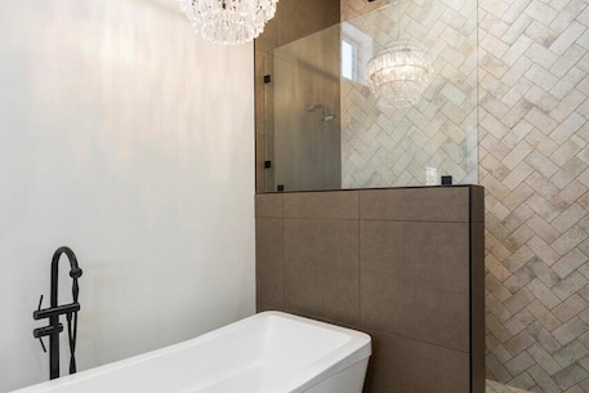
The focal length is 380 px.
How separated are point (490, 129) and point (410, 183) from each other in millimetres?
1083

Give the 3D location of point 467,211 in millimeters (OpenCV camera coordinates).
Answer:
(838, 75, 1800)

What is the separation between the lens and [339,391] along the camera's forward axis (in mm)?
1707

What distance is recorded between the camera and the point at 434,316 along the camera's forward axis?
1888 millimetres

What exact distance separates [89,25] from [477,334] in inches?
98.3

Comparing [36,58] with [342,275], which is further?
[342,275]

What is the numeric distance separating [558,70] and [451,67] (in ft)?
3.23

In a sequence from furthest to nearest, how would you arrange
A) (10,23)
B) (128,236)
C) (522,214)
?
(522,214) → (128,236) → (10,23)

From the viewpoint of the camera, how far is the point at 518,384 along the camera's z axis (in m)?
2.54

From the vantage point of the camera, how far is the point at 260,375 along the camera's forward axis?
217 cm

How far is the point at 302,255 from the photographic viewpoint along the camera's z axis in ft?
8.19

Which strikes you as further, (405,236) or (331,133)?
(331,133)

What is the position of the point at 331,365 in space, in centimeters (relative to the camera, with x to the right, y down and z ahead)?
(17, 73, 163)

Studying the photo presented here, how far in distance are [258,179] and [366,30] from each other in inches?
49.4

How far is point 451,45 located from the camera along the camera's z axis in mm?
1986

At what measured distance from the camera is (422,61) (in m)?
2.09

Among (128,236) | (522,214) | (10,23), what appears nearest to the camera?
(10,23)

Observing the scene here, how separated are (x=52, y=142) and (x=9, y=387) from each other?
1116 millimetres

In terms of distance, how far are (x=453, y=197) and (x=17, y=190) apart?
203 cm

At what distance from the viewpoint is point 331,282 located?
2.33 m

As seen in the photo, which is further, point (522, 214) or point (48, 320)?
point (522, 214)

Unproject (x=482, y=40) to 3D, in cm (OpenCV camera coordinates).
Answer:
(137, -113, 271)

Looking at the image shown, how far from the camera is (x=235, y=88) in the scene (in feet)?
8.83
